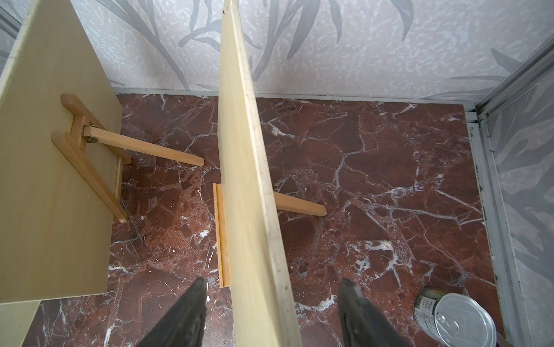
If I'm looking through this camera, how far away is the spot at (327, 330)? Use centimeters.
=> 35.4
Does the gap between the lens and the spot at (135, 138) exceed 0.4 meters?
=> Yes.
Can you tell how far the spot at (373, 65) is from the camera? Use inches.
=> 17.7
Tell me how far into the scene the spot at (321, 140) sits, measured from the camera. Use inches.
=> 19.0
